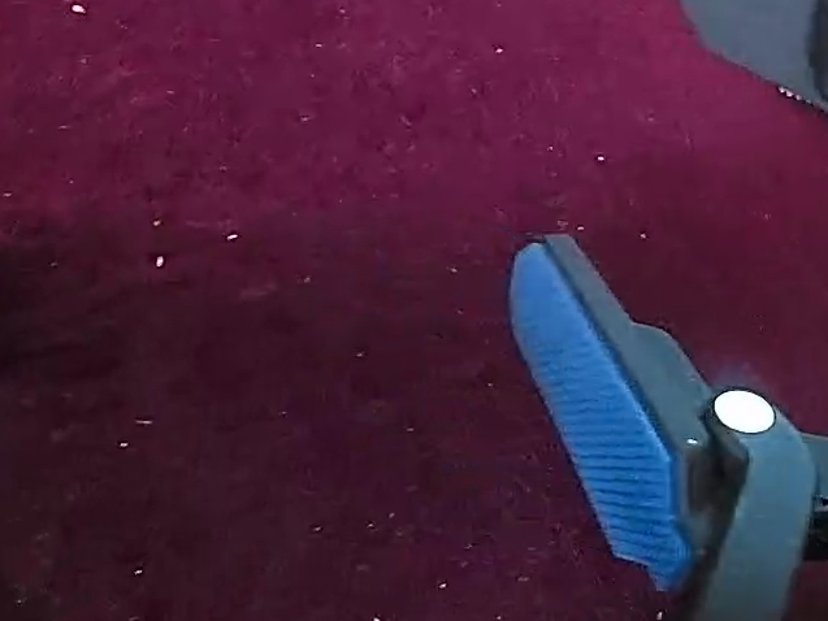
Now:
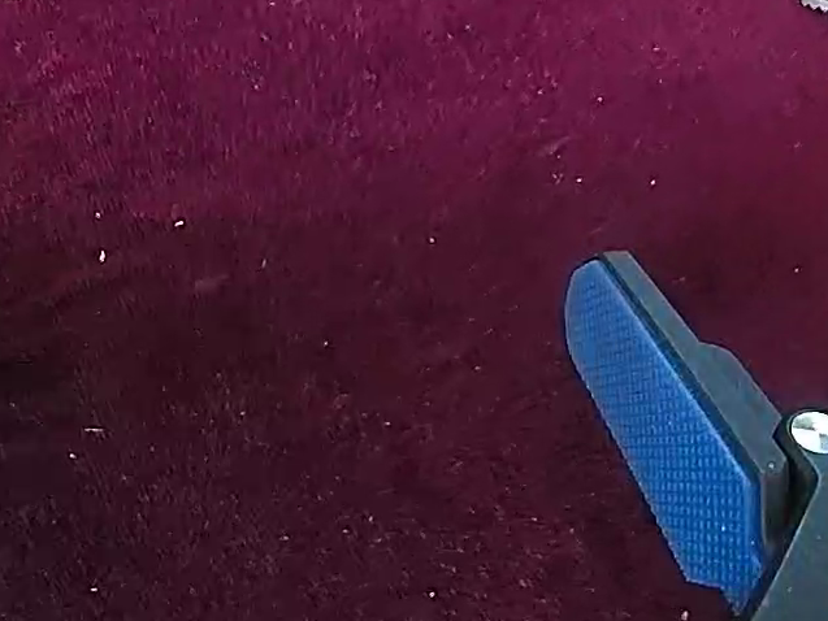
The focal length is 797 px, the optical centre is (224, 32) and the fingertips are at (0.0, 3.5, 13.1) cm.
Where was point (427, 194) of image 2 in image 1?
[451, 229]
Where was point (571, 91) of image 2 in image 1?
[576, 150]
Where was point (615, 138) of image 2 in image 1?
[612, 195]
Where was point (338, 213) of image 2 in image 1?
[373, 239]
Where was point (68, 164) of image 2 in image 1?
[128, 172]
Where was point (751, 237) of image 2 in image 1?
[725, 293]
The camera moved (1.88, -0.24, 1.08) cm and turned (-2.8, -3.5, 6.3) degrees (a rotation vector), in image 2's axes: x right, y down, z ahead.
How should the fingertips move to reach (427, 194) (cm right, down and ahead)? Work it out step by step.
Match in image 1: (451, 229)
Lens distortion: small
Without the rotation = (451, 229) rotated by (2.8, 3.5, -6.3) degrees = (520, 163)
Parallax in x = 520 - 427 = 93 px
Pixels from centre = 520 - 224 = 296 px
Depth = (focal length * move right - pixels from centre * move ahead) / parallax = (797 * 1.88 - 296 * 1.08) / 93 = (1498.36 - 319.68) / 93 = 1178.68 / 93 = 12.7 cm
Right of the camera ~ 3.4 cm
Down from the camera ~ 2.7 cm
Offset = (right, down, depth) - fingertips = (3.4, 2.7, 12.7) - (0.0, 3.5, 13.1) = (3.4, -0.8, -0.4) cm
Between the fingers? maybe
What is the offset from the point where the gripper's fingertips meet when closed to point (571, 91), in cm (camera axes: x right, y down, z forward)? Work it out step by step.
Match in image 1: (576, 150)
Lens distortion: too large to triangulate
Estimated depth ~ 13.0 cm
Right of the camera ~ 6.1 cm
Down from the camera ~ 1.0 cm
Offset = (right, down, depth) - fingertips = (6.1, 1.0, 13.0) - (0.0, 3.5, 13.1) = (6.1, -2.5, -0.1) cm
Between the fingers? no
